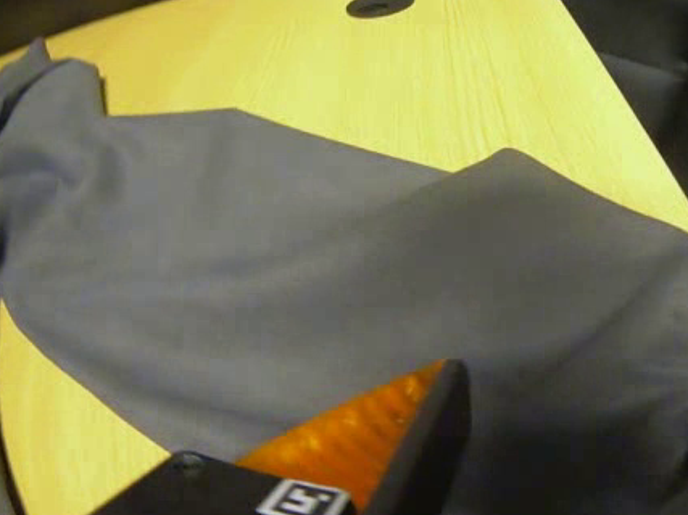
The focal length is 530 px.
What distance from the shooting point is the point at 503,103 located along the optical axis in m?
0.23

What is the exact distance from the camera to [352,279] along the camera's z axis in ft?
0.61

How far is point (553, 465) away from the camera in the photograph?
0.12 m

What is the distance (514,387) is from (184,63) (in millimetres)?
330

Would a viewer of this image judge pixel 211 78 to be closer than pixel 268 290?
No

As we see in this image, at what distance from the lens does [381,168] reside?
0.714 ft

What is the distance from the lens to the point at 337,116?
252 millimetres

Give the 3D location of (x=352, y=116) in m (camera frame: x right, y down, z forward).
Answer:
(0.002, -0.077, 0.249)

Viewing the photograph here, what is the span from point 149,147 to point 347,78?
0.13 meters

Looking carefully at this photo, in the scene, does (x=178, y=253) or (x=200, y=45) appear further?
(x=200, y=45)

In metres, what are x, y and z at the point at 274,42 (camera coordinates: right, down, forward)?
(-0.058, -0.157, 0.328)

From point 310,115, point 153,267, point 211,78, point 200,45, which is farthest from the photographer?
point 200,45

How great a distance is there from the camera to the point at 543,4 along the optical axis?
290 millimetres

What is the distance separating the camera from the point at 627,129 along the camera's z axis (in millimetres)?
198

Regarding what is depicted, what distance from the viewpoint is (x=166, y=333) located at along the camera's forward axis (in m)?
0.20

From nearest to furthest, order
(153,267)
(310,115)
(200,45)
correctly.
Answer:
1. (153,267)
2. (310,115)
3. (200,45)

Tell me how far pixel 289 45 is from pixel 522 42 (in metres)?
0.15

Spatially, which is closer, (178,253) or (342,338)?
(342,338)

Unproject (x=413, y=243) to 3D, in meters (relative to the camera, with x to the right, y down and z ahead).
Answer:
(0.025, -0.006, 0.186)

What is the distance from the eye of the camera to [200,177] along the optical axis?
24.9cm

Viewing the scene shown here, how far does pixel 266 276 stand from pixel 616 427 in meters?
0.13

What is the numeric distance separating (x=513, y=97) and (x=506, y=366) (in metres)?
0.16

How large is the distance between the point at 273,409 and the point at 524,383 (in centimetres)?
7.6
